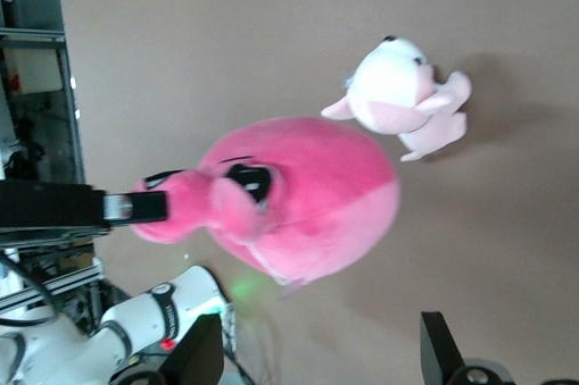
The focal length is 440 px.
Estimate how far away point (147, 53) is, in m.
1.09
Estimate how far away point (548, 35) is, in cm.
53.3
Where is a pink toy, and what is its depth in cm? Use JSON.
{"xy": [336, 206], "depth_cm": 38.8}
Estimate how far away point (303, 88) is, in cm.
79.3
